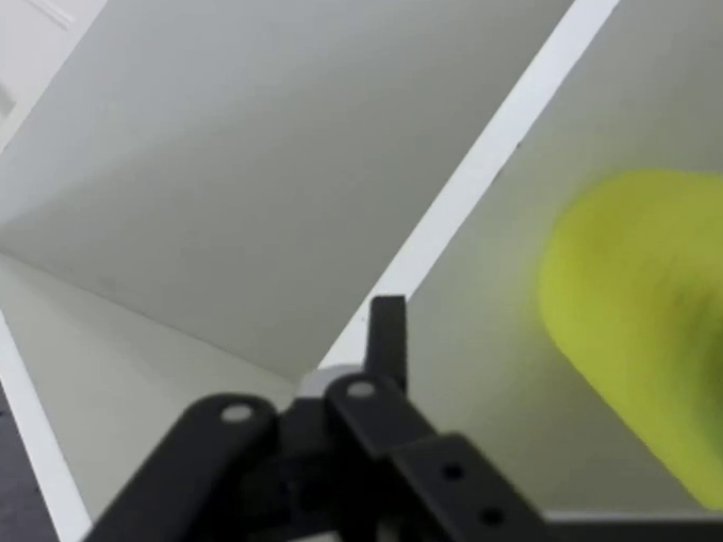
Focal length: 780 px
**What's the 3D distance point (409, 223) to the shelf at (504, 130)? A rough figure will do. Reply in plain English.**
Estimated: 32 centimetres.

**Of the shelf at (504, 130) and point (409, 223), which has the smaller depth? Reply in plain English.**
That would be the shelf at (504, 130).

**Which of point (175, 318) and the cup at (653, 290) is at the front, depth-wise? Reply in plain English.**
The cup at (653, 290) is closer to the camera.

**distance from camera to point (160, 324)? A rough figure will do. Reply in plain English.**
Maybe 46 centimetres.

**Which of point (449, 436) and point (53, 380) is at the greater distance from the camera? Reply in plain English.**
Point (53, 380) is deeper.

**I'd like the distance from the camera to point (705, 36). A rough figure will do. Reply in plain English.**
It's 21 centimetres away.

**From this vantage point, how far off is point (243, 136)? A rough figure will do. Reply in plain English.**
Looks like 43 centimetres.

